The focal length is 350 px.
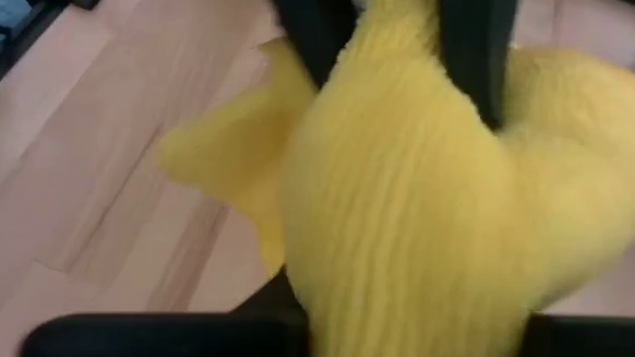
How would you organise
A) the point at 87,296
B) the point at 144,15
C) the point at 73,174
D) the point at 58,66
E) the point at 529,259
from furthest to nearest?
the point at 144,15 > the point at 58,66 > the point at 73,174 > the point at 87,296 > the point at 529,259

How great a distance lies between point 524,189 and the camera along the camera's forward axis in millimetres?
64

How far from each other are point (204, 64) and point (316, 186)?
0.799 ft

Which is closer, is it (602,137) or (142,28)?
(602,137)

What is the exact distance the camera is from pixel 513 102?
62 millimetres

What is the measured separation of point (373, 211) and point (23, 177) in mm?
250

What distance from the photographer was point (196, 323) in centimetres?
3.6

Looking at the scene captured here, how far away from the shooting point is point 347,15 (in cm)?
7.9

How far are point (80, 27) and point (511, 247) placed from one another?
324 millimetres

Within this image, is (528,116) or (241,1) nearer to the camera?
(528,116)

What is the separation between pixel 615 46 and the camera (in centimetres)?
36.5

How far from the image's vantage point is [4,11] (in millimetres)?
262

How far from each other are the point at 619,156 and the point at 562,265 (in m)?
0.026

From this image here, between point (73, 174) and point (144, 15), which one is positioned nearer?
point (73, 174)

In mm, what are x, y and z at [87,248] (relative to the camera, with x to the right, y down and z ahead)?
(-137, 42, 212)

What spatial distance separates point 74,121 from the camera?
0.790ft

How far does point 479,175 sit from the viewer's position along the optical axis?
62 mm

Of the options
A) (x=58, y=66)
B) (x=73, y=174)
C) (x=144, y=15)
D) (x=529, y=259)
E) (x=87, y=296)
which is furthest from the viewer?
(x=144, y=15)

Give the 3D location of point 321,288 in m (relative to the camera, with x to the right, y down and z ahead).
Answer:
(0.001, 0.019, 0.061)

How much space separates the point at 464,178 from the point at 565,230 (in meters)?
0.023

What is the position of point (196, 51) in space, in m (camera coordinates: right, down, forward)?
(-0.094, -0.099, 0.278)

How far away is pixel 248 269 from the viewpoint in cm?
22.2
